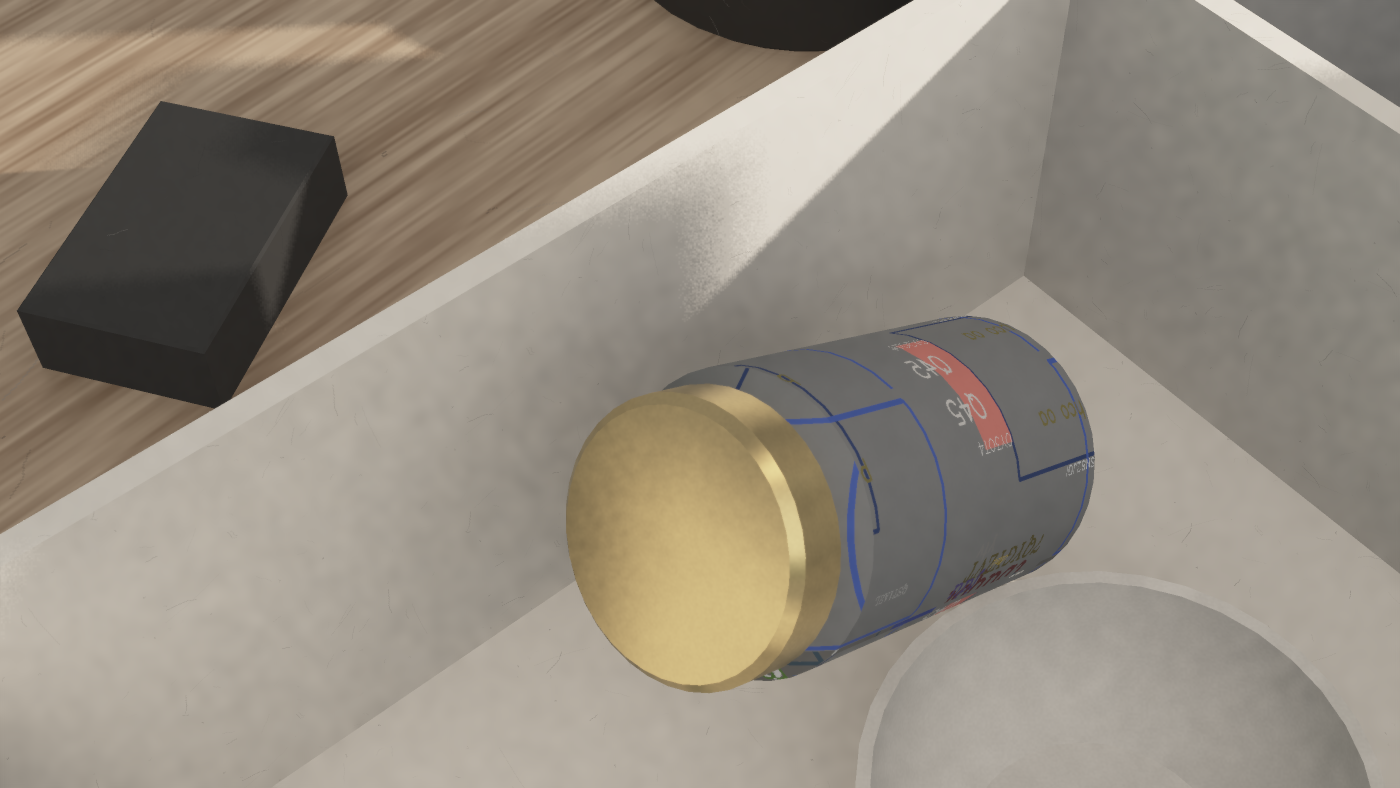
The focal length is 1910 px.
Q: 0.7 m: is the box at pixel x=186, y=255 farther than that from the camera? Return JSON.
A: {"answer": false}
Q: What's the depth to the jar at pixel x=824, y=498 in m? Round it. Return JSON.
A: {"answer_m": 0.34}
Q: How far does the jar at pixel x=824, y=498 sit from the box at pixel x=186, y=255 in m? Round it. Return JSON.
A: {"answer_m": 0.23}
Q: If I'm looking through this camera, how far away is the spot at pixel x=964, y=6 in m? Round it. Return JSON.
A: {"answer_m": 0.42}
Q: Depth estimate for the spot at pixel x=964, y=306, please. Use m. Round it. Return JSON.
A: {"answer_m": 0.51}
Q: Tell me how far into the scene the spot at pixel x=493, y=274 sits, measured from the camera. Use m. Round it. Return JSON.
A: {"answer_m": 0.37}
